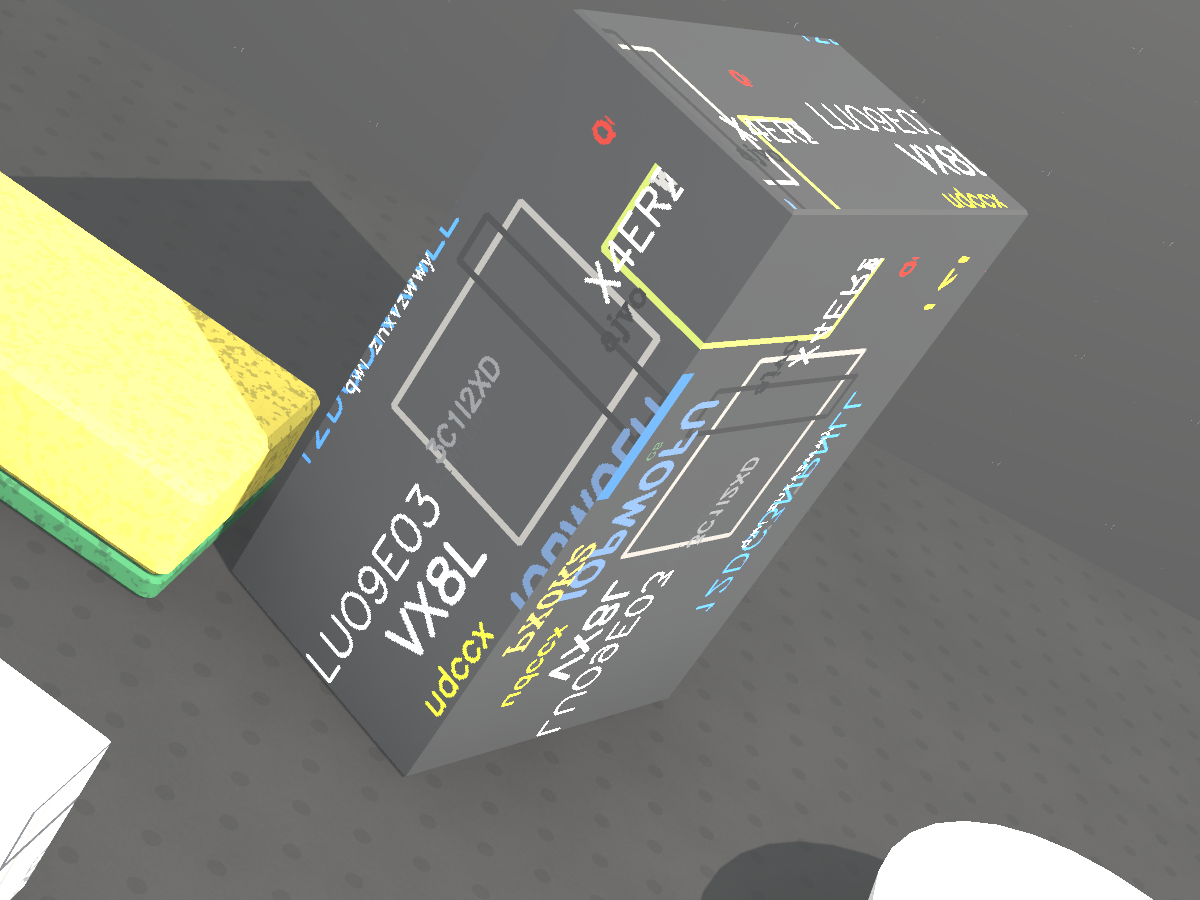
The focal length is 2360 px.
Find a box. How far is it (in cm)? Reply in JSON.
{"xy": [617, 380], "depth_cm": 45.7}
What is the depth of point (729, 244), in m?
0.440
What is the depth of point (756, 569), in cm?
55.5
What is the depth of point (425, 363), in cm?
48.5
